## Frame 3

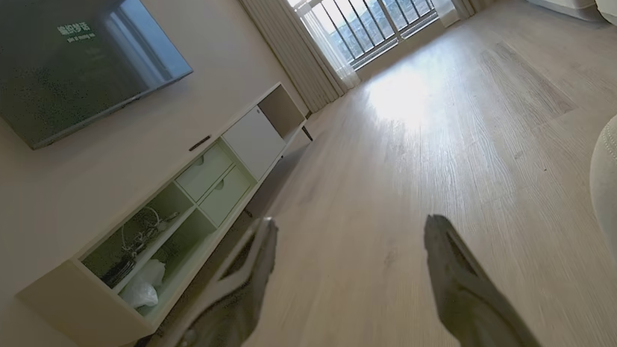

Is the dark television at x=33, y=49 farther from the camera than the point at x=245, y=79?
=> no
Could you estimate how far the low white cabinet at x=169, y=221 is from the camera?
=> around 1.60 m
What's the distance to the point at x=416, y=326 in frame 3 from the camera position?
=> around 0.79 m
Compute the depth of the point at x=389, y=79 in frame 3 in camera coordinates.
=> around 3.02 m
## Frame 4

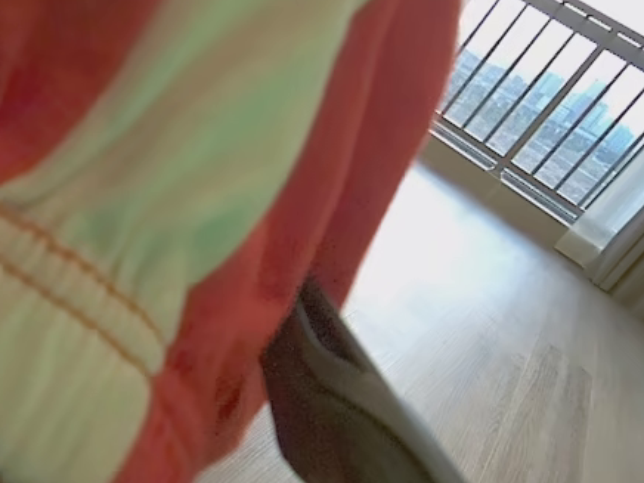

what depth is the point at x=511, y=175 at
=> around 3.78 m
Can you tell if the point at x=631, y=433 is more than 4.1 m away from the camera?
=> no
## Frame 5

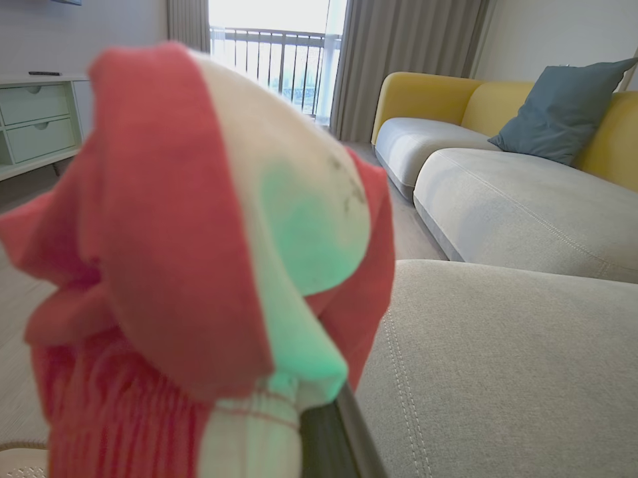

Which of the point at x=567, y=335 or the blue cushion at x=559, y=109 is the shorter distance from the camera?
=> the point at x=567, y=335
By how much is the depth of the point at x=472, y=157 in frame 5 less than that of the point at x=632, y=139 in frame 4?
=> 2.36 m
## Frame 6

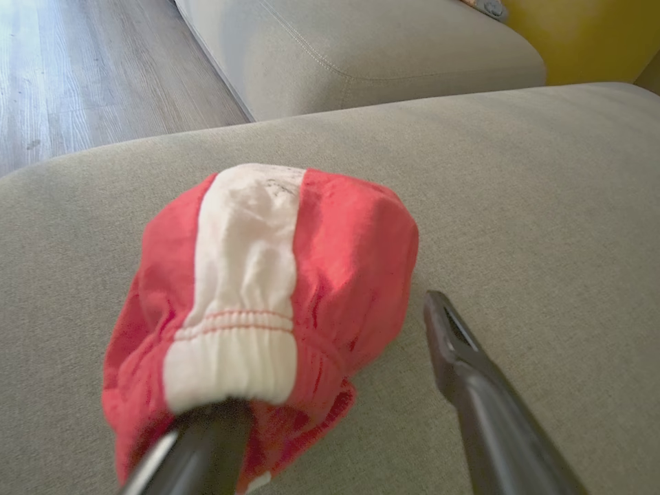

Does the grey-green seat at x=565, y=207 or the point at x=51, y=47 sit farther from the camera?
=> the point at x=51, y=47
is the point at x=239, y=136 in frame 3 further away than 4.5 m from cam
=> no
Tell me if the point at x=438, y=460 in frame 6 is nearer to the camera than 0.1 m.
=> no
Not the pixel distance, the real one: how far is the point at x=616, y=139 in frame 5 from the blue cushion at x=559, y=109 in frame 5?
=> around 0.25 m
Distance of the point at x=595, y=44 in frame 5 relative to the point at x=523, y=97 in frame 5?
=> around 0.49 m
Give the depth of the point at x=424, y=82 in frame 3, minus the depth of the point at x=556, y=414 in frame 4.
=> 0.36 m
